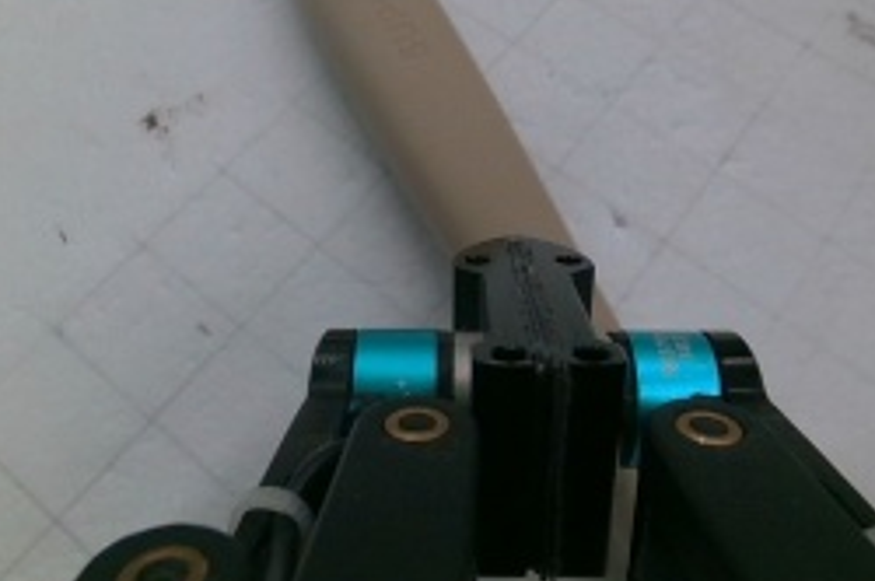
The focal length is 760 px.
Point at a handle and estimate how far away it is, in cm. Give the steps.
Location: (421, 103)
Opposite edges: (358, 111), (463, 48)
Size in pixels = √((463 − 358)² + (111 − 48)²) = 122 px
Physical size ≈ 2.2 cm
Distance = focal length × physical size / size in pixels = 760 × 2.2 / 122 = 13.7 cm
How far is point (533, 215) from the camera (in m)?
0.11
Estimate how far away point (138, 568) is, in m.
0.05
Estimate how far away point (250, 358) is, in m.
0.12
